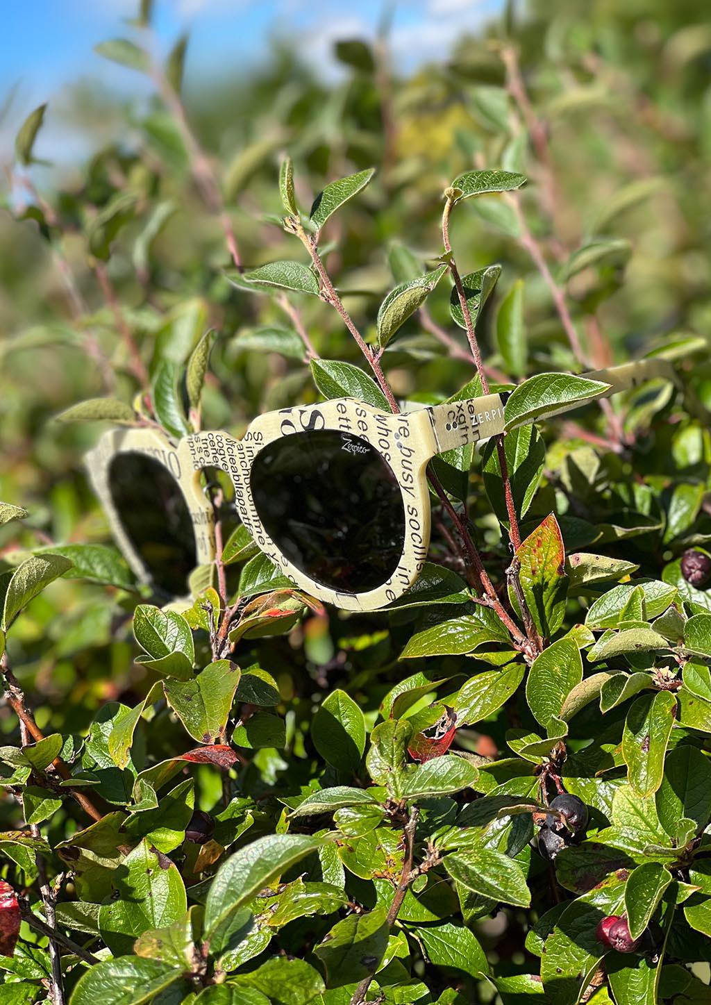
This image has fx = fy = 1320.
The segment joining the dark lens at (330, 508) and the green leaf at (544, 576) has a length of 94 mm.
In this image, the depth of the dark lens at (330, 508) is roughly 439 mm.
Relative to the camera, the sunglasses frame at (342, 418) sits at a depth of 372 mm.
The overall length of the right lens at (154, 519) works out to 57 mm.
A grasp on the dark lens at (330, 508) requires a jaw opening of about 56 mm.
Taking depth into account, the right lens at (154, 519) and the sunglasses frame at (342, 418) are 155 mm apart.
